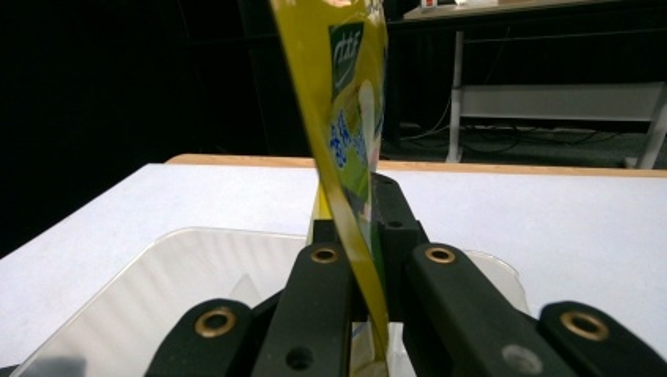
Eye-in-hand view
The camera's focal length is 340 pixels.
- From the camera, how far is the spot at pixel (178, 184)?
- About 51 cm.
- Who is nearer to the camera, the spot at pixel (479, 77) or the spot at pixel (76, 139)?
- It's the spot at pixel (76, 139).
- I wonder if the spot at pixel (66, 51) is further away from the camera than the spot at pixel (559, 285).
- Yes.
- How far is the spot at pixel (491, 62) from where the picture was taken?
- Maybe 155 cm.
